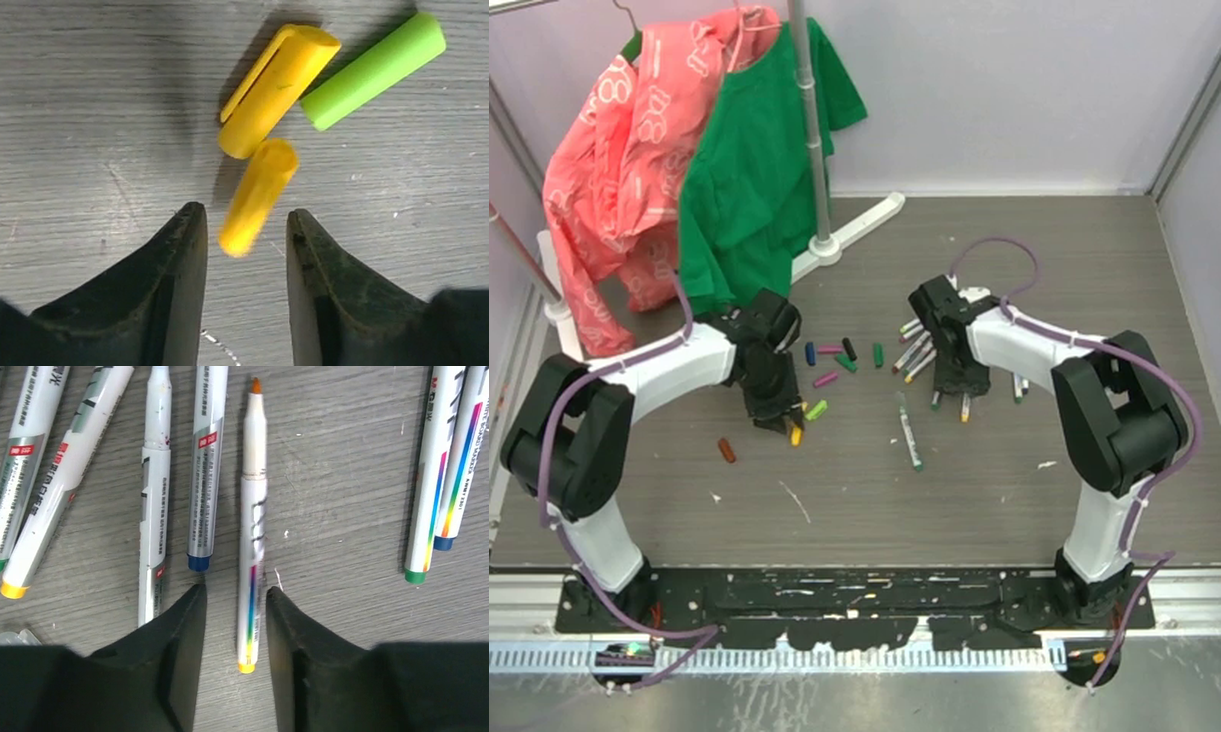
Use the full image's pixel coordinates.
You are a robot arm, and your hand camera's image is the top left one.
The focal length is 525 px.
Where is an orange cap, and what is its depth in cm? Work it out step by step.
Position in the image: (258, 196)
Endpoints: (238, 187), (273, 207)
Apparent span = sqrt((273 - 238)^2 + (207 - 187)^2) = 40 px
Actual span ≈ 1.2 cm
Depth = focal length * actual span / apparent span = 525 * 1.2 / 40 = 15.8 cm
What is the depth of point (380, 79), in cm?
14.0
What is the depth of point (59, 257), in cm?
17.3
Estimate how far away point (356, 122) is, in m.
0.16
